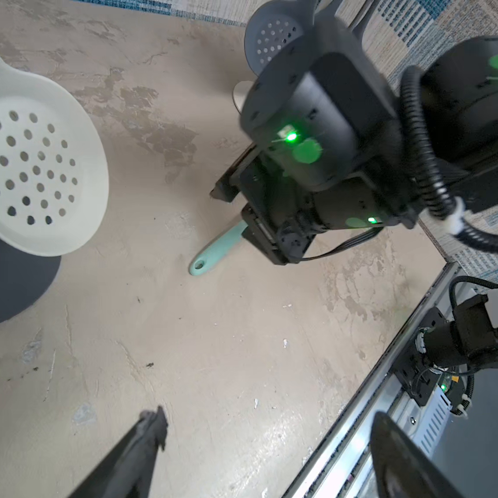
Input: gripper to the mint-green handle seen at 220,247: go left or go right?
Output: left
Input: Distance from the jaw tips to the mint-green handle seen at 220,247 along the approach axis? Roughly is fine.
Output: 27 cm
